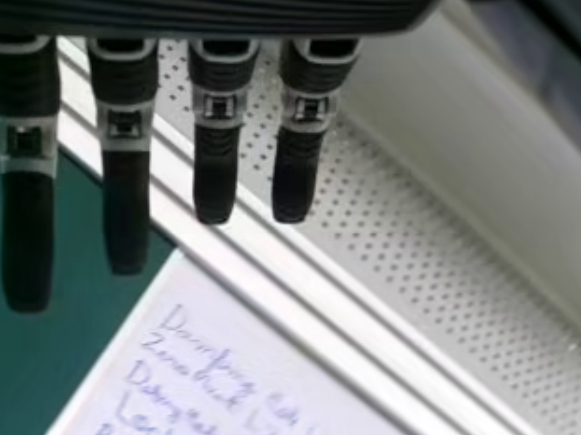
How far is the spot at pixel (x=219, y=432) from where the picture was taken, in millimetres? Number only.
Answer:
635
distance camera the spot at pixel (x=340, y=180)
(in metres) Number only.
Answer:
0.952
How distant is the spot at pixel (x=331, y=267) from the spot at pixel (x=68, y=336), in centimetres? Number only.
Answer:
33.9
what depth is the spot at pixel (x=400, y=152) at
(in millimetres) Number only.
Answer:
1054
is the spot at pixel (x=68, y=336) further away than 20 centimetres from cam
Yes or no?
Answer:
Yes.
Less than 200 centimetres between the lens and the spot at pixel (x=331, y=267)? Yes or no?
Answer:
Yes.
